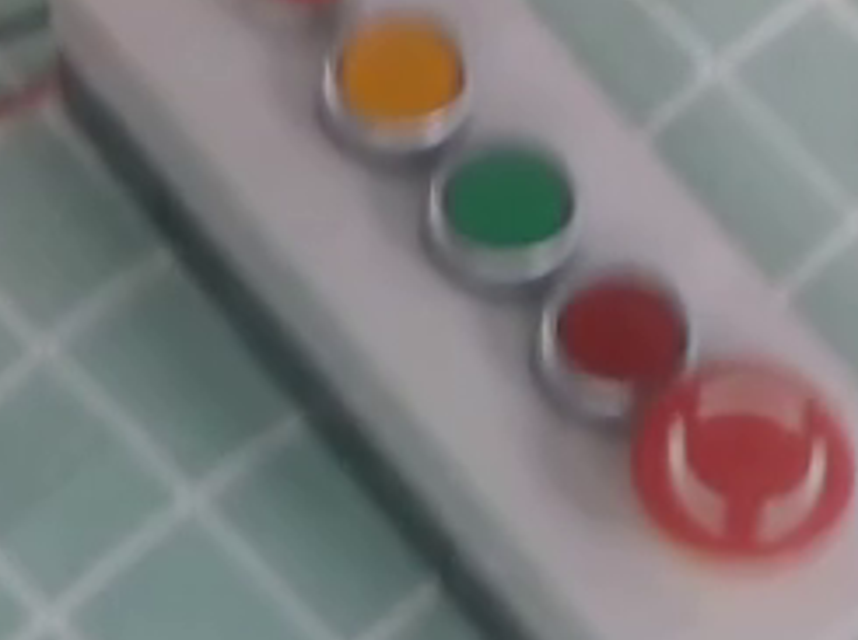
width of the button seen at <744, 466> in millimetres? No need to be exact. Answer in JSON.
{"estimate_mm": 38}
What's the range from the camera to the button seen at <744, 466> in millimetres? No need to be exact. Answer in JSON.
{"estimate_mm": 362}
